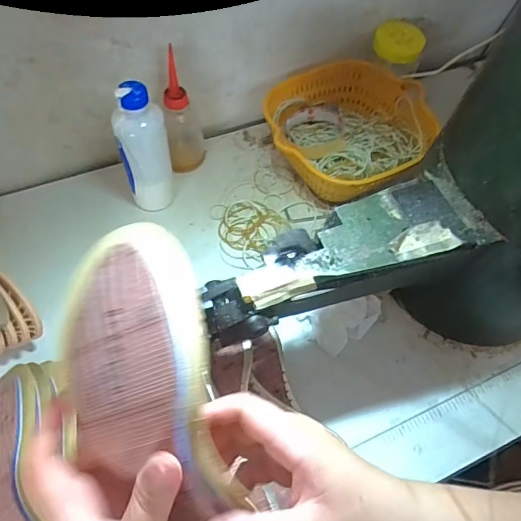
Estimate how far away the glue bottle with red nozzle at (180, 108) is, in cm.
56.7
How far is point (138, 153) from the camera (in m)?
0.49
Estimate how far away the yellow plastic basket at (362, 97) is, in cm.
60.5
